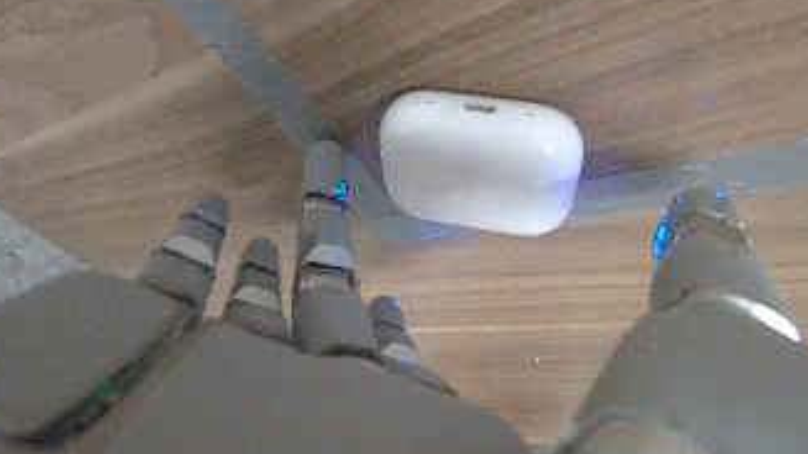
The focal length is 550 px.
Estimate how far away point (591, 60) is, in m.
0.144
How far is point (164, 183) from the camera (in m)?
0.241
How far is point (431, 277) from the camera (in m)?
0.250
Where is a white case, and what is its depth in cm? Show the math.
Position in the image: (480, 151)
Edges: (382, 145), (580, 178)
Span in pixels = √((580 − 382)² + (178 − 145)²) = 201 px
Real span ≈ 5.7 cm
Depth = focal length × real span / span in pixels = 550 × 5.7 / 201 = 15.6 cm
